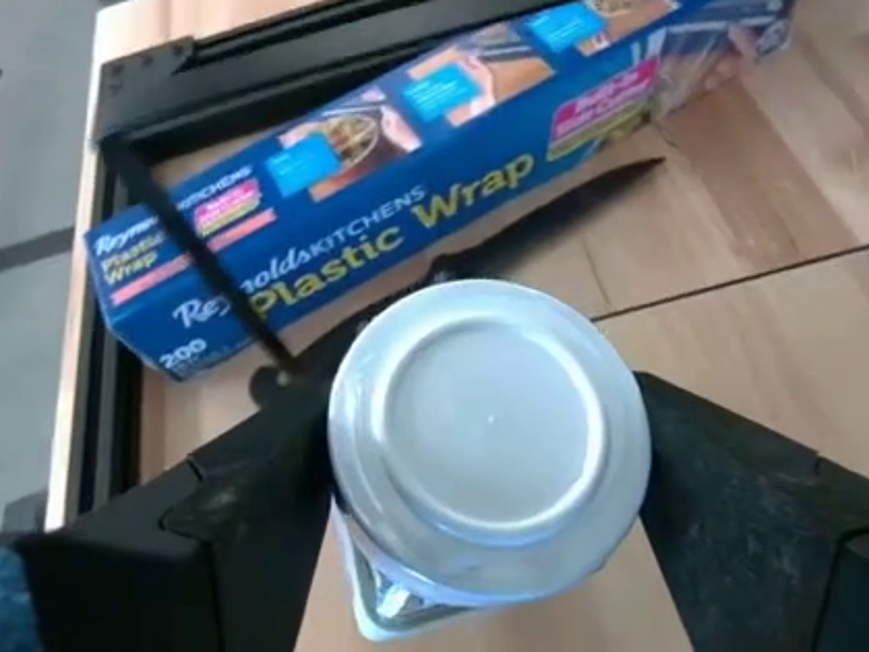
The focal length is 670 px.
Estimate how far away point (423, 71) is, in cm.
29.9
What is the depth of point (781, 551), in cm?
6.5
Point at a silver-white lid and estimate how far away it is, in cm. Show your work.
Location: (485, 423)
Edge pixels: (455, 282), (517, 601)
Size in the image = sqrt((517 - 455)**2 + (601 - 282)**2) = 325 px
Physical size ~ 4.4 cm
Depth = focal length * physical size / size in the image = 670 * 4.4 / 325 = 9.1 cm
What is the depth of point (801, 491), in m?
0.065
